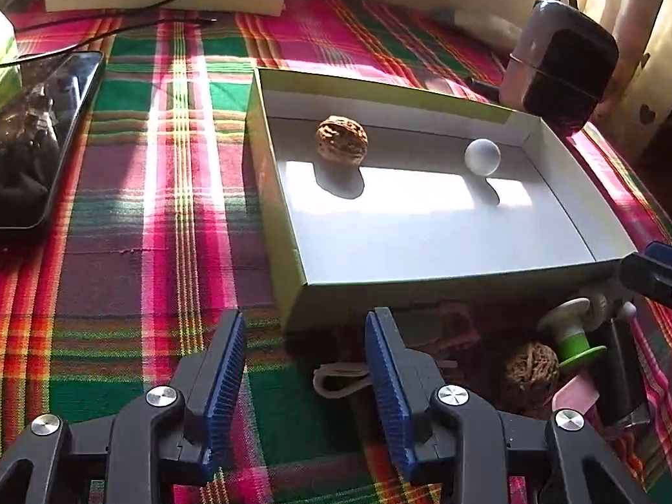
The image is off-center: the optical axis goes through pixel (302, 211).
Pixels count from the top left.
how far is the walnut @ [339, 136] from the camera along each axis (x right, y down, z forward)? give three numbers in inches.
(0.7, -1.8, 8.4)
Roughly where is the white ball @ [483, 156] relative to the camera, in inches? Use x right, y down, z forward for the axes and give x, y, z.
(4.7, -1.6, 9.8)
Estimate where the black phone is relative to the camera in 3D, returning x, y, z in inches with axes x right, y down, z forward.
(-5.9, -0.8, 6.1)
